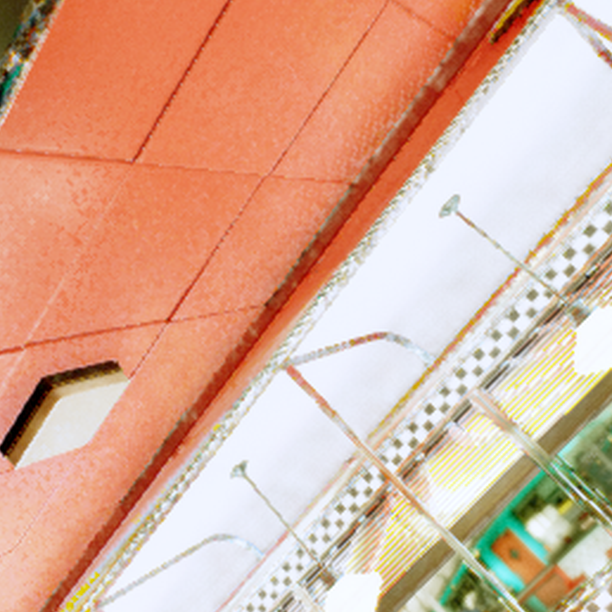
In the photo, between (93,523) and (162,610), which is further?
(162,610)

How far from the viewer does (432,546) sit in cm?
514

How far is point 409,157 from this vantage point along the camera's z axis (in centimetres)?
291

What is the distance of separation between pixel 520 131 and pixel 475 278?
44.0 inches

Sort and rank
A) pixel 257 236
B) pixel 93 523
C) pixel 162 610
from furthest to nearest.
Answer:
pixel 162 610 → pixel 93 523 → pixel 257 236

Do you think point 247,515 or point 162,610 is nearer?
point 247,515

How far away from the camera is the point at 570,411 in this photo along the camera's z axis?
15.2 feet

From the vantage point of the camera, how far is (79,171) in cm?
177

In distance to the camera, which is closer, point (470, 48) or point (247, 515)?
point (470, 48)

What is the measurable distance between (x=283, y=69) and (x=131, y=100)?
0.53 metres

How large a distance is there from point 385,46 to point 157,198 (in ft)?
3.02

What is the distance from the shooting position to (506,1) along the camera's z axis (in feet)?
8.91

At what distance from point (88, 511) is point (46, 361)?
5.00 ft

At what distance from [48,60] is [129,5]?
206 millimetres

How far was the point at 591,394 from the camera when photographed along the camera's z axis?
15.0 ft

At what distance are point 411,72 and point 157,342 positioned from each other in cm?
136

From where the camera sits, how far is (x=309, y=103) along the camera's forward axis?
233 centimetres

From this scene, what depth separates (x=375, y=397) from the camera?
5116mm

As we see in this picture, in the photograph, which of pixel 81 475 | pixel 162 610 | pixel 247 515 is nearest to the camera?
pixel 81 475

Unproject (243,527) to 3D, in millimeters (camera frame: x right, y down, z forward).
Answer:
(-484, 1565, 5635)

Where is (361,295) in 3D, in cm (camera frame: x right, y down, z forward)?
(26, -7, 389)

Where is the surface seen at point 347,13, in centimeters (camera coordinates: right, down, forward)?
(11, -85, 212)

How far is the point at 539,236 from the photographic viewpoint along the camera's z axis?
4548 millimetres
